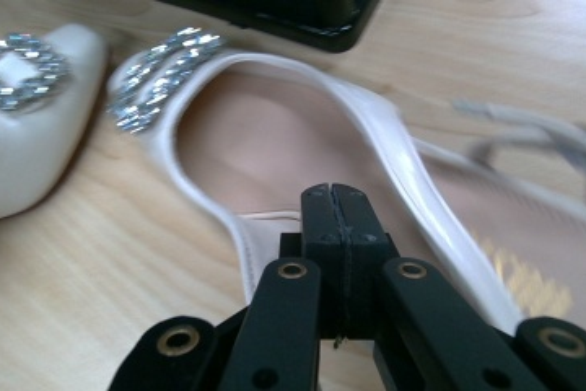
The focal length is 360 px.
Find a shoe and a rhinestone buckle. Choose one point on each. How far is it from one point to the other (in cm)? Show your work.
Shoe: pixel (30, 80), depth ~ 17.5 cm
Rhinestone buckle: pixel (7, 98), depth ~ 17.0 cm
Offset in the image plane ~ 1.3 cm
Depth offset = 17.5 - 17.0 = 0.5 cm
Total distance = sqrt(offset in the image plane**2 + depth offset**2) = sqrt(1.3**2 + 0.5**2) = 1.4 cm
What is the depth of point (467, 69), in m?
0.167
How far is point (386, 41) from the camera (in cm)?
18.1
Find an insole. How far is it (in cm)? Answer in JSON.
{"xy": [271, 142], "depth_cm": 17.4}
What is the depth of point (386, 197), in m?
0.145
